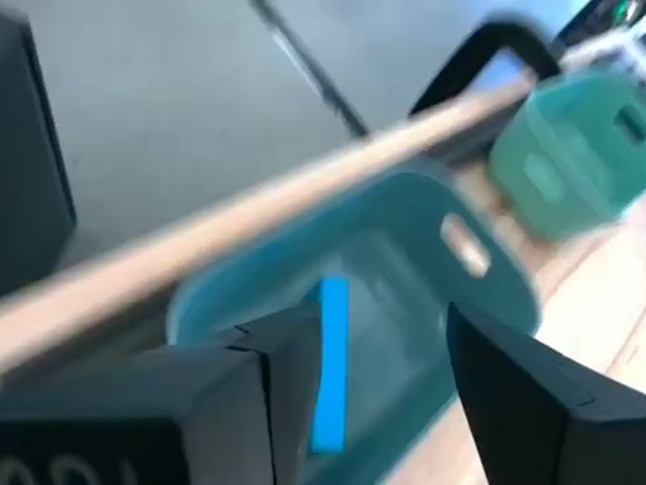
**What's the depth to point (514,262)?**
8.3 inches

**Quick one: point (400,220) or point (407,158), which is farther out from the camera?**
Point (407,158)

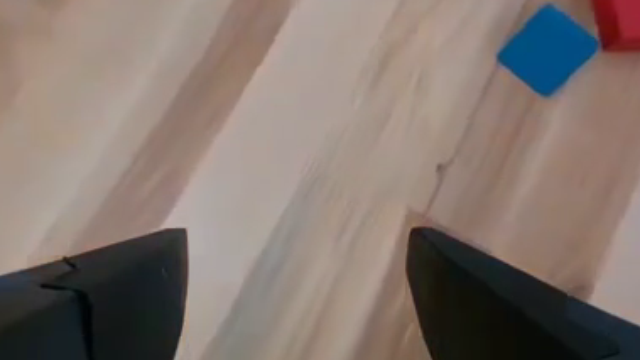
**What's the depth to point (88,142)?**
9.5 inches

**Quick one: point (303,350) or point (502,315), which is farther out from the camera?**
Point (303,350)

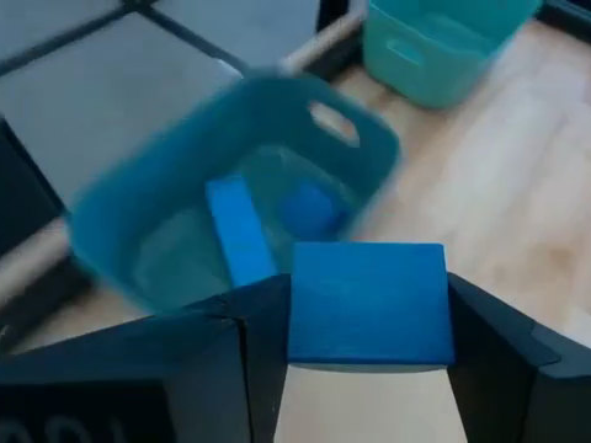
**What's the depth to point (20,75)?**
59.8 inches

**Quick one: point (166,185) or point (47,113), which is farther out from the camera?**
Point (47,113)

